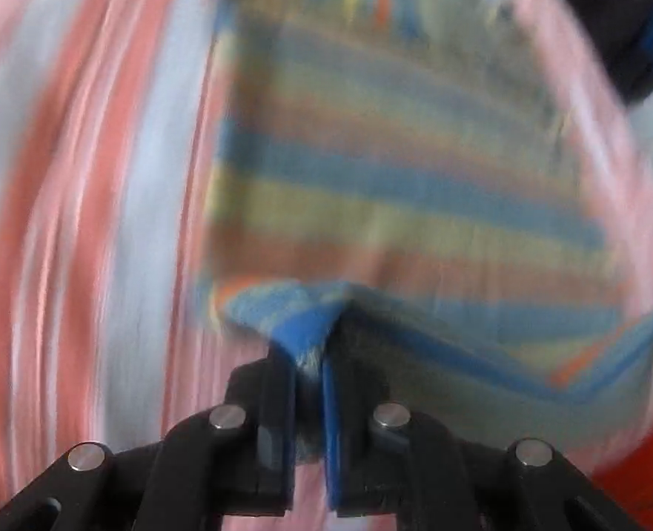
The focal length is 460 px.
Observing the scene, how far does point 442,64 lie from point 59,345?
339 millimetres

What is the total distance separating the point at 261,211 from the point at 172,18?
127mm

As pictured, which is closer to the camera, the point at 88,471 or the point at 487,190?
the point at 88,471

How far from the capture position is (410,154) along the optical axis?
27.2cm

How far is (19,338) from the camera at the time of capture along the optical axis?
0.143m

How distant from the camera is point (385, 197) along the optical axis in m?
0.247

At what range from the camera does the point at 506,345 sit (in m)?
0.264

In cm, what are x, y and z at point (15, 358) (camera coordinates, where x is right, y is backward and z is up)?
(-11.4, -14.1, -3.8)

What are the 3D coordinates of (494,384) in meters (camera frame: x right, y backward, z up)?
(0.082, -0.209, -0.059)

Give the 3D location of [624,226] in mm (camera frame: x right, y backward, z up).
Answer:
(351, -458, 35)

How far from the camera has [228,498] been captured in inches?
2.63

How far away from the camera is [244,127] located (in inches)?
8.38

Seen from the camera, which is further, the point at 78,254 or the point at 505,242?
the point at 505,242

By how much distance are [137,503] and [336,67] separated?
265mm

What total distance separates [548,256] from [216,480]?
0.313 meters

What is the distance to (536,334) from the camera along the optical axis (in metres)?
0.284

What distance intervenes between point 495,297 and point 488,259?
2.5cm

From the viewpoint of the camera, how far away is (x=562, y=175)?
15.26 inches

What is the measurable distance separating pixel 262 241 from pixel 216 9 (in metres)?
0.148

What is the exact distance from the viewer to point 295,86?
24.4cm

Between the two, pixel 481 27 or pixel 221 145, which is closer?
pixel 221 145

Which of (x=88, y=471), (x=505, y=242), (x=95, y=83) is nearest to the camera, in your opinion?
(x=88, y=471)

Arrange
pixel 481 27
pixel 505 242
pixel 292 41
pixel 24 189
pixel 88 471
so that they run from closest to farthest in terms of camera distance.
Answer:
pixel 88 471 → pixel 24 189 → pixel 292 41 → pixel 505 242 → pixel 481 27
